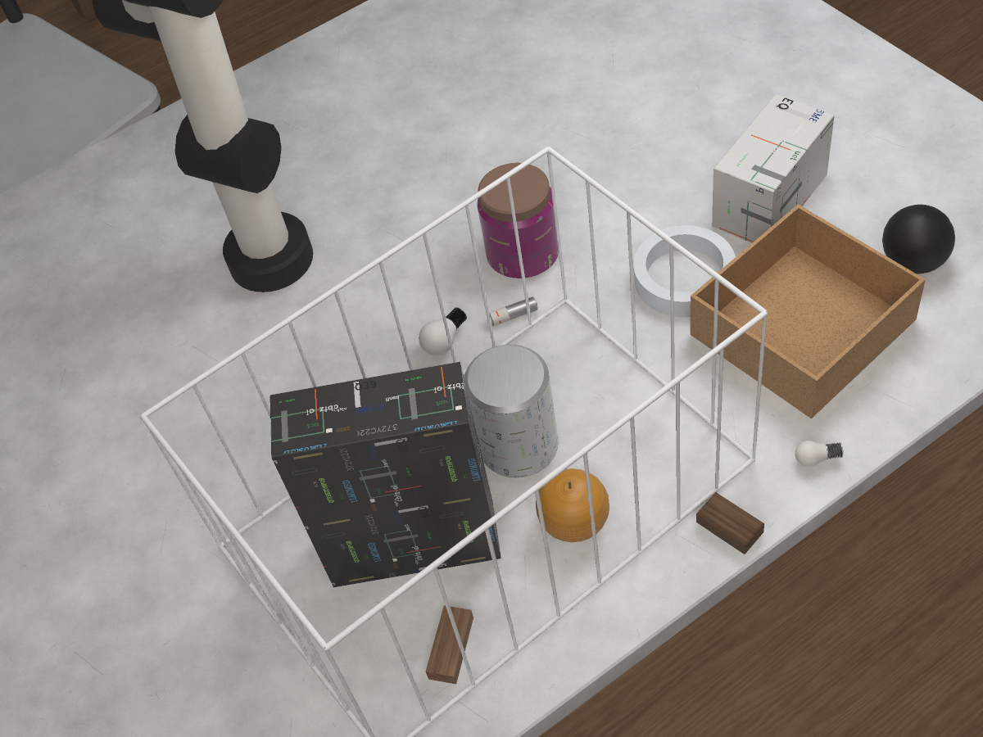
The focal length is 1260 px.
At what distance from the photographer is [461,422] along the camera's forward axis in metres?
0.937

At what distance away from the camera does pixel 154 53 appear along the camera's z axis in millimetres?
2950

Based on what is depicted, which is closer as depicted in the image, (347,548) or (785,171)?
(347,548)

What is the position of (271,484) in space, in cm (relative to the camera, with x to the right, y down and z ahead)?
(-20.5, 10.8, 118.0)

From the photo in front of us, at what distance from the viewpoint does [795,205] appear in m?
1.287

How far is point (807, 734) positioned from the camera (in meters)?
1.812

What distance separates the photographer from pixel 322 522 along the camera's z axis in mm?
1020

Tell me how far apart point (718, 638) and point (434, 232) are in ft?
2.920

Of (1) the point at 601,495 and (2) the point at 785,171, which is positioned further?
(2) the point at 785,171

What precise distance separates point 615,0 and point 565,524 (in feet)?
2.496

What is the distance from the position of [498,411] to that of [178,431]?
13.84 inches

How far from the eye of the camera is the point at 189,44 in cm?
109.8

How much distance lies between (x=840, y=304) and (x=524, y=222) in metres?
0.315

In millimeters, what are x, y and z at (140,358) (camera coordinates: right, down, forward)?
(-359, -10, 1293)

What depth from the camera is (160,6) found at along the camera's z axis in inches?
41.89

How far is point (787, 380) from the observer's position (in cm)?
114.1

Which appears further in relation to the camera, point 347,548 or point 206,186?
point 206,186
